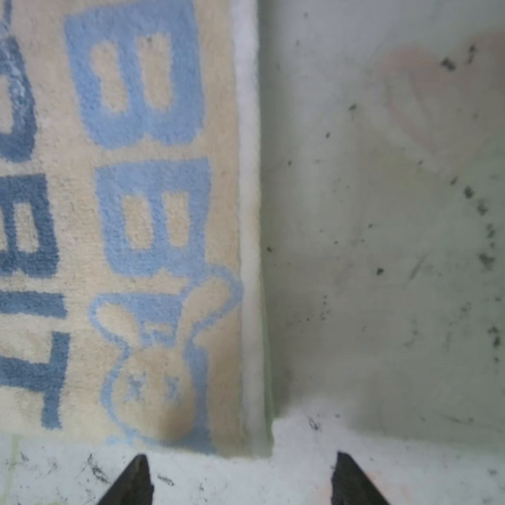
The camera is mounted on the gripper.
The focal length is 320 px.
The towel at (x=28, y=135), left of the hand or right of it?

left

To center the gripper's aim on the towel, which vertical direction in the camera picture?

Up.

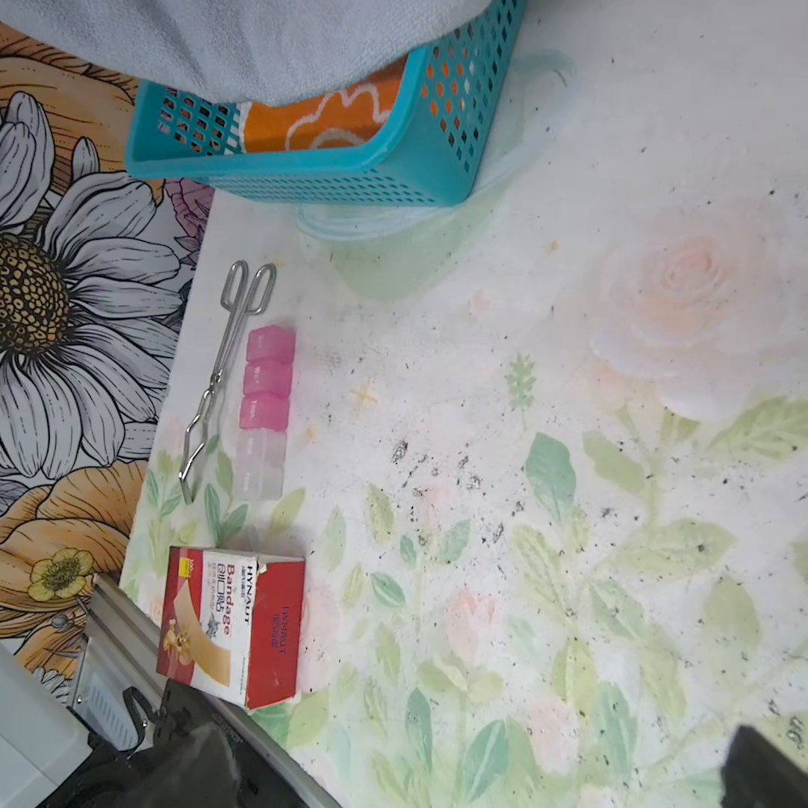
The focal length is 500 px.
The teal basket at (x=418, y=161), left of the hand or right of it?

left

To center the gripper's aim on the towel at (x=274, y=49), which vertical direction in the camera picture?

Up.

